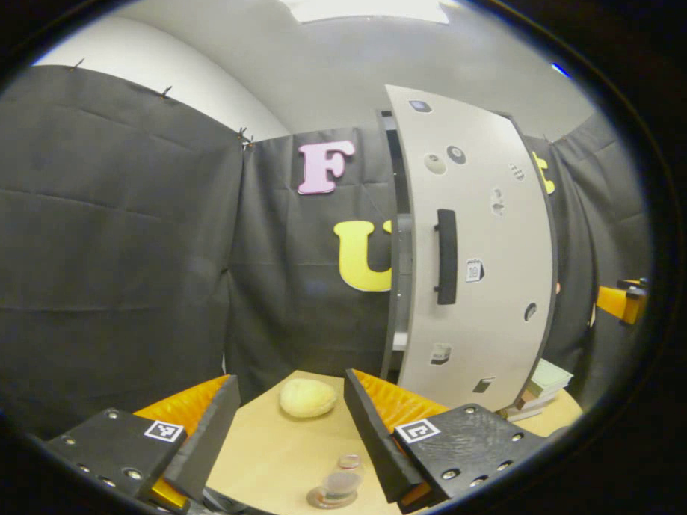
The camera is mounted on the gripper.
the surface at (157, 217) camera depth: 26.9in.
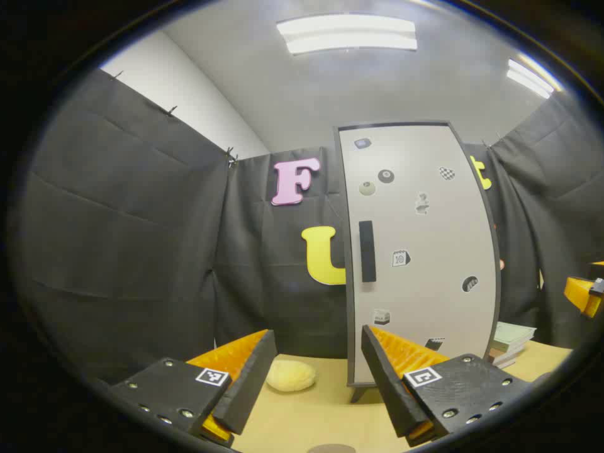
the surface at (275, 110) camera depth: 80.7in.
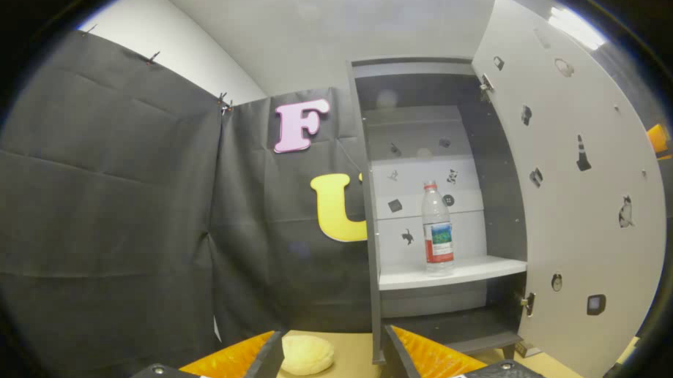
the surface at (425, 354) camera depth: 3.5in.
